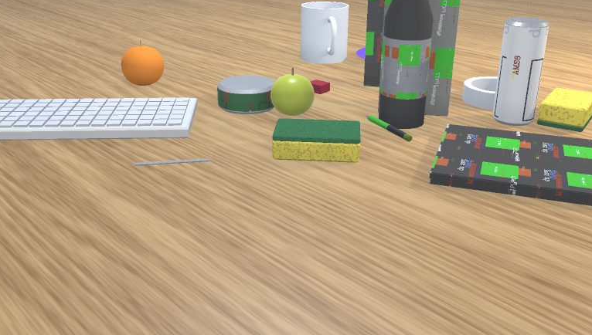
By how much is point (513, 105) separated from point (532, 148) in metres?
0.115

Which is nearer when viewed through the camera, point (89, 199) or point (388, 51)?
point (89, 199)

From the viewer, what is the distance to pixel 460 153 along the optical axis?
0.720 m

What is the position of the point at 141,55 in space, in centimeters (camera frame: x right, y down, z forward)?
(-23.7, -17.1, 97.9)

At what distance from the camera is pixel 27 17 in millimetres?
1578

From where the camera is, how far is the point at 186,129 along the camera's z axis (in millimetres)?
791

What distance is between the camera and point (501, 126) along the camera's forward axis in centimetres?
84.8

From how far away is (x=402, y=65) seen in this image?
80.3 cm

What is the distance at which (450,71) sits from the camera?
859 mm

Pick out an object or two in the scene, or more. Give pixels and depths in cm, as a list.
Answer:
- can [245,94]: 87.0 cm
- pen [389,128]: 81.8 cm
- sponge [567,109]: 82.7 cm

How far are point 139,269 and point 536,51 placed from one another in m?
0.565

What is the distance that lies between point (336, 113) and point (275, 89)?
96mm

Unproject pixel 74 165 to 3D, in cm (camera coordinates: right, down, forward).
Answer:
(-24.8, -0.2, 71.3)

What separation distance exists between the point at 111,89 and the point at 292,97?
1.053 feet

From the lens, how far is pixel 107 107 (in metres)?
0.853

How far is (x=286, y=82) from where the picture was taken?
852mm

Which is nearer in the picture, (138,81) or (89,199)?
(89,199)

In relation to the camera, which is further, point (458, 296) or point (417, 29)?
point (417, 29)
